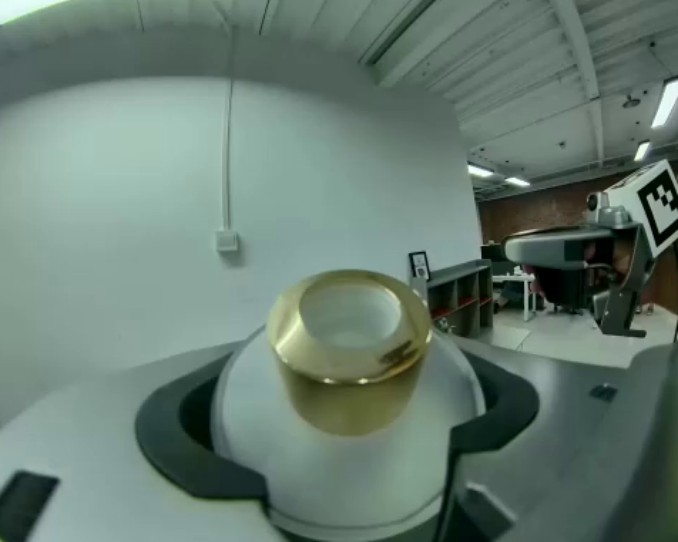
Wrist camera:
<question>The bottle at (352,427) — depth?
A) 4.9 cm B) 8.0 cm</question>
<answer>B) 8.0 cm</answer>
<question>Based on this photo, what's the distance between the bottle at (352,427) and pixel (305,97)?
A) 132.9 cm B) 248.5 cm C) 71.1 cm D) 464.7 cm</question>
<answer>A) 132.9 cm</answer>
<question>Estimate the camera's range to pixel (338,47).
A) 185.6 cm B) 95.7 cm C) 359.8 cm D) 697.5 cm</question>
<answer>B) 95.7 cm</answer>
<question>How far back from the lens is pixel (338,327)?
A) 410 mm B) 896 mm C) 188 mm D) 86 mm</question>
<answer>D) 86 mm</answer>
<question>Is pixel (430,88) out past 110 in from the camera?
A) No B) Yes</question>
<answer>A) No</answer>
